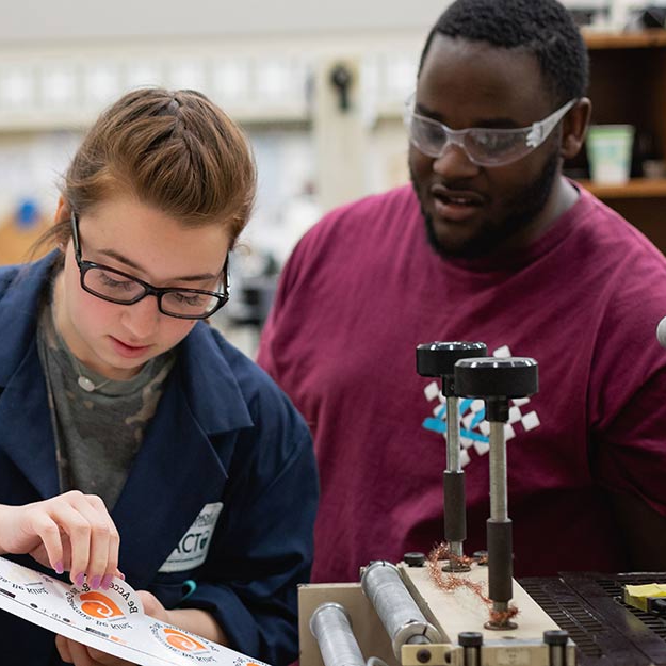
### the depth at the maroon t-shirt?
1.84 meters

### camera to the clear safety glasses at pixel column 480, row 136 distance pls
1.89 meters

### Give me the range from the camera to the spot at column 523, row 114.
1.88 meters

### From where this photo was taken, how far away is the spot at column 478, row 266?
1.99 meters

